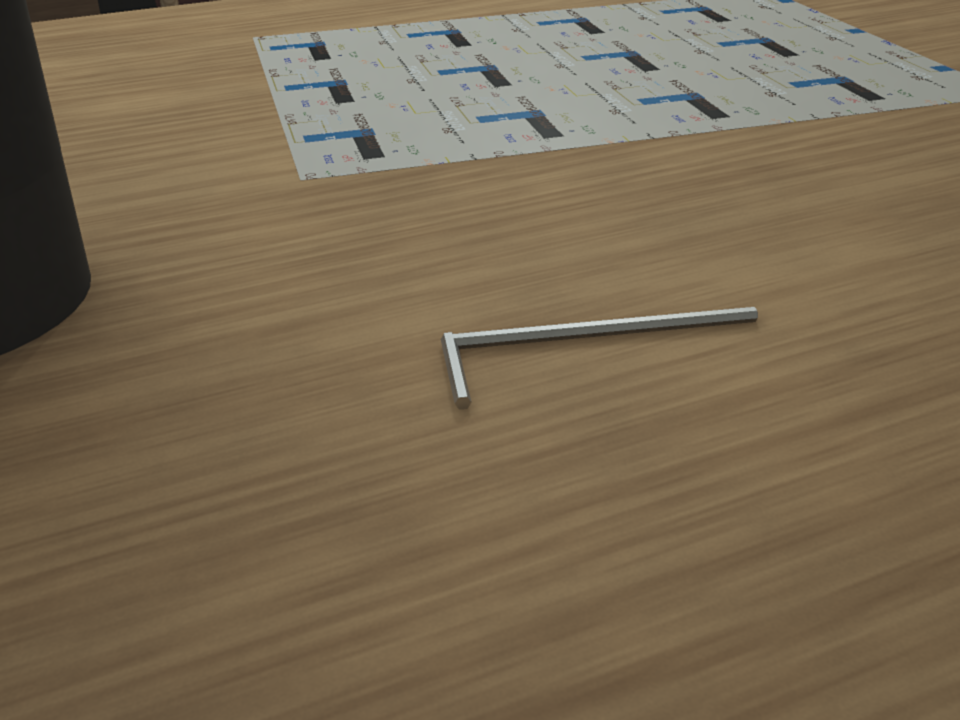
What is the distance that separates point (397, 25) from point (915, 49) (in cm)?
26.1

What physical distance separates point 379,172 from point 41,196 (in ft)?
0.441

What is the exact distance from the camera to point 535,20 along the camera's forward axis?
1.873 ft

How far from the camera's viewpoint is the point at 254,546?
212 mm

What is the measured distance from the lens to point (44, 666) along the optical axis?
186mm

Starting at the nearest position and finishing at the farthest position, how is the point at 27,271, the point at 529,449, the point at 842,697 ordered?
the point at 842,697, the point at 529,449, the point at 27,271

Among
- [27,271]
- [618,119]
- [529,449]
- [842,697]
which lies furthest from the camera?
[618,119]

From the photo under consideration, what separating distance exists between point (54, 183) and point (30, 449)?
0.082 meters

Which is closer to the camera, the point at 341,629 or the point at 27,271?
the point at 341,629

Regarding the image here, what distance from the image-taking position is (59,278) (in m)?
0.291

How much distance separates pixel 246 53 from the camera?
1.736 feet

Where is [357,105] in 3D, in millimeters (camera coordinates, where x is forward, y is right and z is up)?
(453, -52, 108)

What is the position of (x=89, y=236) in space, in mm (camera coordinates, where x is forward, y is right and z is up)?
(344, -126, 40)

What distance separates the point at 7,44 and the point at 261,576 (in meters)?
0.151

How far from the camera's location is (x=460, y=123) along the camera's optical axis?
0.429 meters

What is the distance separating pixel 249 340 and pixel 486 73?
24.9cm

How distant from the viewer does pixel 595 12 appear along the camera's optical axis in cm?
58.3

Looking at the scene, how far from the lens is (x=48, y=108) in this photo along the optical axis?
11.25 inches

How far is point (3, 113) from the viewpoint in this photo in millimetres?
262

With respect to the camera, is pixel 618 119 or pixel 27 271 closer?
pixel 27 271

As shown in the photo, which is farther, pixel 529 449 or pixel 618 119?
pixel 618 119

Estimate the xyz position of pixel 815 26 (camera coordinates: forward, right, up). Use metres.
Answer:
(0.546, 0.172, 0.171)

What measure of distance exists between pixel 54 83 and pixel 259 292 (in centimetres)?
25.3
